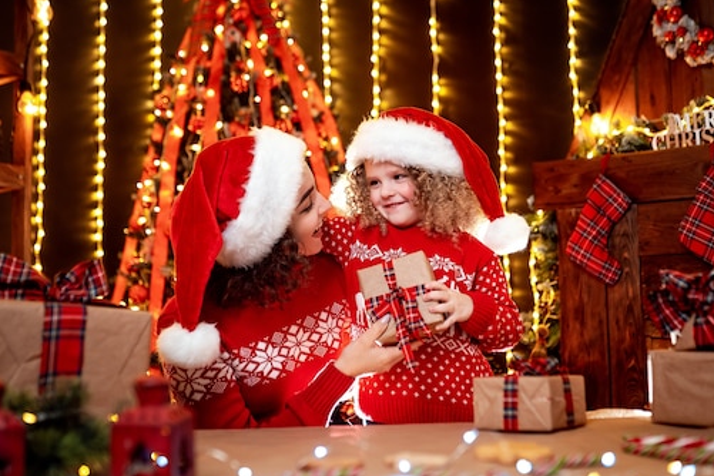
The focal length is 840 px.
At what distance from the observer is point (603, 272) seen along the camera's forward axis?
3.29 meters

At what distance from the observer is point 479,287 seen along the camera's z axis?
211 cm

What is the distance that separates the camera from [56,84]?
494 cm

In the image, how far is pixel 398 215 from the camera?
2166 millimetres

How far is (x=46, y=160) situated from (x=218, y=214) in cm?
340

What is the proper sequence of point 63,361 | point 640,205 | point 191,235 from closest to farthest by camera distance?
1. point 63,361
2. point 191,235
3. point 640,205

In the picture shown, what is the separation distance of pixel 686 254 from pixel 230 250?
6.46 feet

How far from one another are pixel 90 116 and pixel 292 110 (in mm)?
1419

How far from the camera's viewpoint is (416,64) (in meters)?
4.78

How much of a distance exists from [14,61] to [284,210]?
1.87m

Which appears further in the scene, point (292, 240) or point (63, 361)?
point (292, 240)

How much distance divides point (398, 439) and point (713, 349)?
21.4 inches

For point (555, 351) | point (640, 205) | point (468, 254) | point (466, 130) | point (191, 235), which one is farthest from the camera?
point (466, 130)

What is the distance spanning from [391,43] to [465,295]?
3233 mm

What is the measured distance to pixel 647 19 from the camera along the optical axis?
4.16m

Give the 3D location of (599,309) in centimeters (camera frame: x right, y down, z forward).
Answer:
(96, 29, 333)

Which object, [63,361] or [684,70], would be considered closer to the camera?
[63,361]

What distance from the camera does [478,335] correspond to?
78.6 inches

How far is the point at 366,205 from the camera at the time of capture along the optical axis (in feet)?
7.35

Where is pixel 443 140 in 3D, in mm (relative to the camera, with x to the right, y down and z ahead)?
(233, -262, 2244)

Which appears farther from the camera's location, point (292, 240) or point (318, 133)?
point (318, 133)

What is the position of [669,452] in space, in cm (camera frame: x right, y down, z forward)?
(39, 26, 104)

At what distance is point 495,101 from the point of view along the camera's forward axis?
4559 mm
